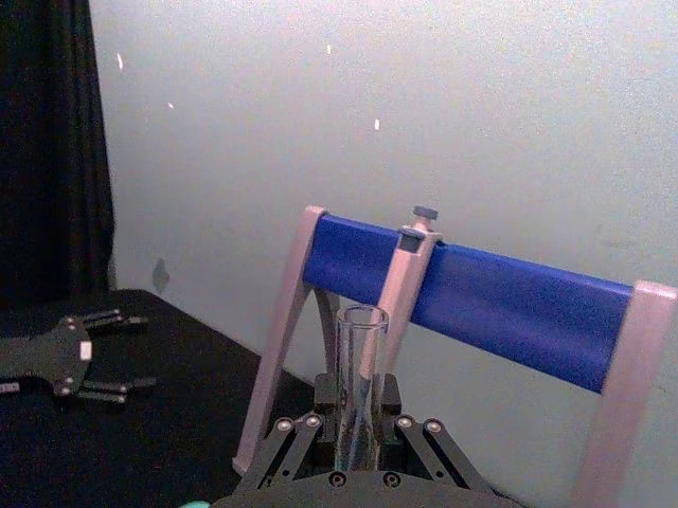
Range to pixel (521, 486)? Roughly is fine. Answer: Roughly 0.43 m from the viewpoint.
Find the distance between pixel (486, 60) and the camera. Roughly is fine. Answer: Estimated at 0.39 m.
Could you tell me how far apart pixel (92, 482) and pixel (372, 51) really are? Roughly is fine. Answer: Estimated: 0.53 m.
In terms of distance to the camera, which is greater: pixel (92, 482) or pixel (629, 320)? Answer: Farther: pixel (92, 482)
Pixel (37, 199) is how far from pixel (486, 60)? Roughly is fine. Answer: Around 0.90 m.
